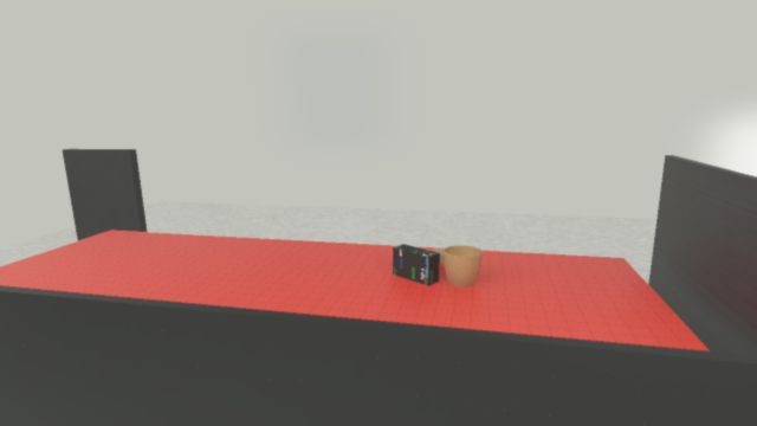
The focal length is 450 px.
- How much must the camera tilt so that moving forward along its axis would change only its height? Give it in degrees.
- about 77°
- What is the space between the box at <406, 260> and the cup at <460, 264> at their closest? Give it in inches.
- about 0.4 inches
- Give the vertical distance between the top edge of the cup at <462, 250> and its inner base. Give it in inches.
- about 3.1 inches
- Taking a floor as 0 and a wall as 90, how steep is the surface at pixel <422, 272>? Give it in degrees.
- about 90°
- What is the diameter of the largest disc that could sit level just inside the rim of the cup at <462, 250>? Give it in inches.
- about 3.4 inches
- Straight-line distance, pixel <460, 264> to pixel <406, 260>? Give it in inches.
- about 5.7 inches
